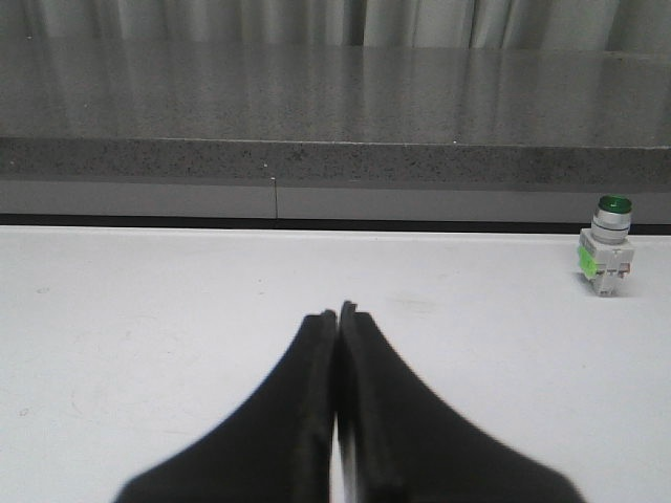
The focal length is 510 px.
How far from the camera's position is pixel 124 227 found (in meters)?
0.537

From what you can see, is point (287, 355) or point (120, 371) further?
point (120, 371)

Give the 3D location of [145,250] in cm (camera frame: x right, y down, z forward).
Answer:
(-18.3, 2.2, 49.5)

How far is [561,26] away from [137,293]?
102.1 cm

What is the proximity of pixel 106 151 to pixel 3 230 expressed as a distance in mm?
146

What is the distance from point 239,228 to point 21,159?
215 millimetres

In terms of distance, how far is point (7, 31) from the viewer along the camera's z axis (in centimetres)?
106.2

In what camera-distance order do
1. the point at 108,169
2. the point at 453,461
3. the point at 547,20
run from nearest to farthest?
the point at 453,461, the point at 108,169, the point at 547,20

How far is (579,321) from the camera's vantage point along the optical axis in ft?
1.340

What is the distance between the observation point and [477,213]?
539 millimetres

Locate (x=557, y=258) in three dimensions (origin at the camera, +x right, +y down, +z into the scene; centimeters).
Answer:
(21.1, 2.9, 49.4)

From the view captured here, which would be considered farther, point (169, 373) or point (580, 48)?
point (580, 48)

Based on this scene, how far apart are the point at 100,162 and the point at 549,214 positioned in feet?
1.483

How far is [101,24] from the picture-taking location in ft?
3.486

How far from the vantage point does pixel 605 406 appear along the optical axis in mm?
331

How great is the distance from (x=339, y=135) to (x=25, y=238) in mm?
327

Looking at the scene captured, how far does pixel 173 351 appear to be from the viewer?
0.369 m

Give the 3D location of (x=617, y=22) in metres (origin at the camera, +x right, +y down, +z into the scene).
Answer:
(0.574, -0.421, 1.060)

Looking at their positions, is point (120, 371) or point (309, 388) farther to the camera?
point (120, 371)

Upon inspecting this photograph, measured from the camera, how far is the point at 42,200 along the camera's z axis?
53.1 centimetres

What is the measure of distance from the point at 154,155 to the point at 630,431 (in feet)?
1.448

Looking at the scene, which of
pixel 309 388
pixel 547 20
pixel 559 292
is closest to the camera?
pixel 309 388

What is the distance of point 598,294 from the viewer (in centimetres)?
44.0
